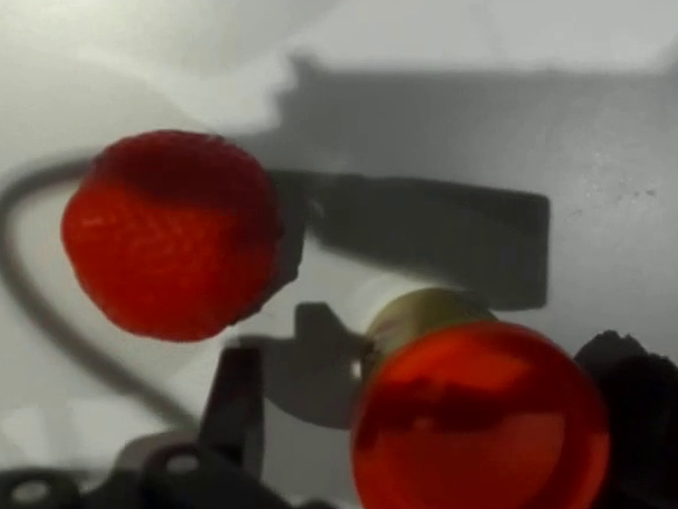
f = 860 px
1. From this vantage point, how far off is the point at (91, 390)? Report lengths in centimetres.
21.6 centimetres
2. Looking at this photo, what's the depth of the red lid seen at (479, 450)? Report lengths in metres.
0.169 metres
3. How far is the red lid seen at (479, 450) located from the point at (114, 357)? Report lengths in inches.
3.8 inches
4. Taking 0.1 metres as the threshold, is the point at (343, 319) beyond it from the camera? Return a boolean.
True
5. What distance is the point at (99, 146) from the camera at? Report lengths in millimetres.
202 millimetres
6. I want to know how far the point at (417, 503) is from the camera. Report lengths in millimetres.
170 millimetres
